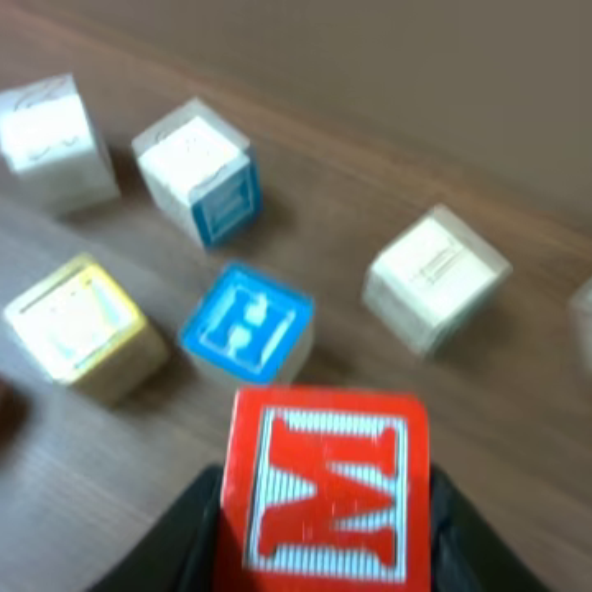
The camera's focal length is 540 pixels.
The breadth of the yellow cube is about 3.2 cm.
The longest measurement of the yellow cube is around 4.6 cm.
